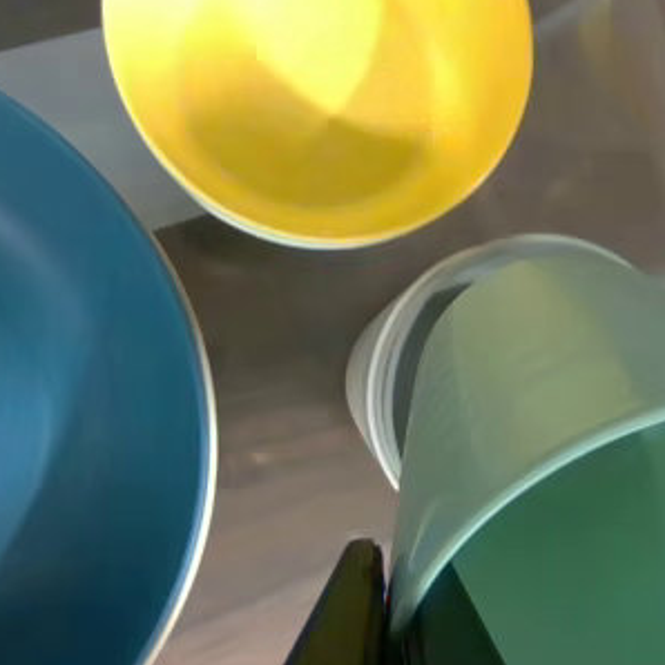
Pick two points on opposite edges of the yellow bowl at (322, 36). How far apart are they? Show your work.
Physical size ≈ 11.8 cm
Edges: (117, 82), (527, 82)
Apparent size = 527 − 117 = 410 px
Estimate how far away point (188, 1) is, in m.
0.224
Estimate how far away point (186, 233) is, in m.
0.257
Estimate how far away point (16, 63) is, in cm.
24.4
